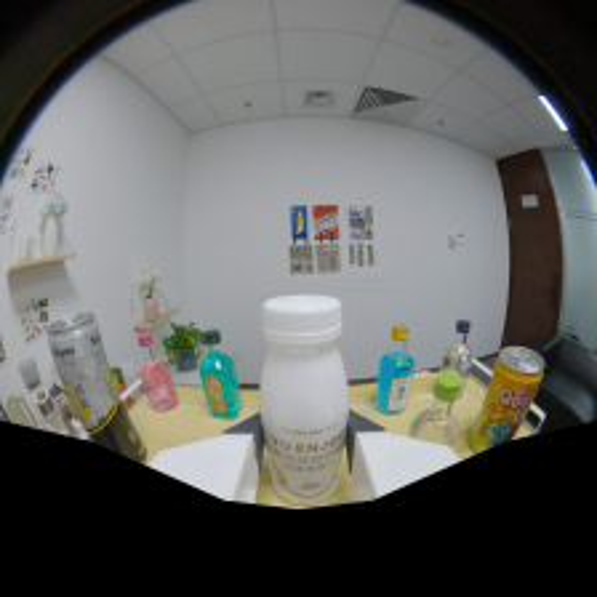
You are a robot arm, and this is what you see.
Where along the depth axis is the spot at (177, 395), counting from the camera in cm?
25
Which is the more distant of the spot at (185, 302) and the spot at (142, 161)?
spot at (185, 302)
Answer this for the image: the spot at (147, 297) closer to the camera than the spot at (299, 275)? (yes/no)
Yes.
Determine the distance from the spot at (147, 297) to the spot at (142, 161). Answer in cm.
94
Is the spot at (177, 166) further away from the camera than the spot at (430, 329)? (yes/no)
No.
